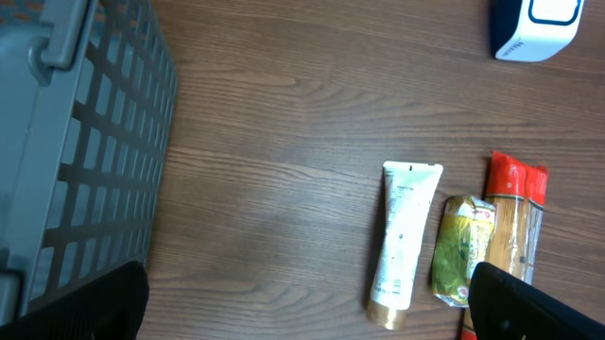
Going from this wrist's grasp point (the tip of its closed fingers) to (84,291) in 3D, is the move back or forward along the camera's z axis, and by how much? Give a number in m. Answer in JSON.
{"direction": "back", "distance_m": 0.022}

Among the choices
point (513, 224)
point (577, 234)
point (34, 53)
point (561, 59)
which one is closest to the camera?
point (34, 53)

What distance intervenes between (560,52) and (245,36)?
1.624 feet

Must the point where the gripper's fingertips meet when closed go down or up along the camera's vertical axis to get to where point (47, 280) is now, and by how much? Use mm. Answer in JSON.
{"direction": "down", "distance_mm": 26}

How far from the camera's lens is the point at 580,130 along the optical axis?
47.2cm

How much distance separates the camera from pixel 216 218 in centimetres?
39.8

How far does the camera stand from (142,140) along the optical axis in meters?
0.280

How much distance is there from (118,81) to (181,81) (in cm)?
21.0

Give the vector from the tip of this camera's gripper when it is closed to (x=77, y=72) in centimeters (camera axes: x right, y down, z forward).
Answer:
(-12.3, -8.8, 7.1)

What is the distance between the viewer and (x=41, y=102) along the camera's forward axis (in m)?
0.159

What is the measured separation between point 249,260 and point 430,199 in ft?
0.807

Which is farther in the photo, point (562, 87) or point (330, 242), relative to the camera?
point (562, 87)

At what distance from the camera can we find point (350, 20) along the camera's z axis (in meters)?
0.452

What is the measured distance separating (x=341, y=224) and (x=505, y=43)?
1.153ft

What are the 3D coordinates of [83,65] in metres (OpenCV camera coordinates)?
(-0.125, -0.060, 0.172)

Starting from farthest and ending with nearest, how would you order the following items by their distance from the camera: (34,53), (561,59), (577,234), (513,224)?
(561,59)
(577,234)
(513,224)
(34,53)

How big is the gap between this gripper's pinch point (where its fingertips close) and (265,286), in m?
0.324

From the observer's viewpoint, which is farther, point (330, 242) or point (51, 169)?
point (330, 242)

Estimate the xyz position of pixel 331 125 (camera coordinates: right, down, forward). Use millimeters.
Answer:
(37, -64, 429)

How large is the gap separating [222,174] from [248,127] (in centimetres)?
7.2

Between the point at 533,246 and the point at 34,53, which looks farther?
the point at 533,246

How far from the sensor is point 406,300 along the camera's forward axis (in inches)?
14.29

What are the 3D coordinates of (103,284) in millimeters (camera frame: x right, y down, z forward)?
(-51, 29, 77)

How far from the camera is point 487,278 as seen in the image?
0.084 meters

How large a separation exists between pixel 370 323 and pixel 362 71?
0.348 m

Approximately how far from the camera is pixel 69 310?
6.7 centimetres

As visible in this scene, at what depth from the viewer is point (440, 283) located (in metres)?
0.395
